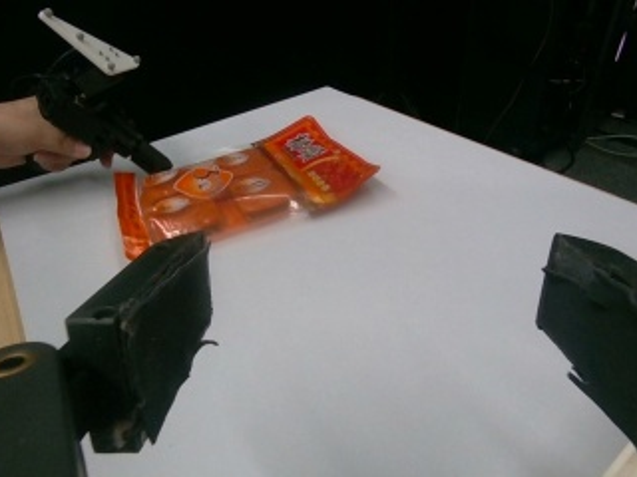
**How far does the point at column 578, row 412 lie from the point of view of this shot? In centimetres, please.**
24.6

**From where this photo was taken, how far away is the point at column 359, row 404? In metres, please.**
0.264

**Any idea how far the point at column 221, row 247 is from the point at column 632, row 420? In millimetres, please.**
360

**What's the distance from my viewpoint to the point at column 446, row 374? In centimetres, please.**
27.5

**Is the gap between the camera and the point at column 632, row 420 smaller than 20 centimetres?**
Yes

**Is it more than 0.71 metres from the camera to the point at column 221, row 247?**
No

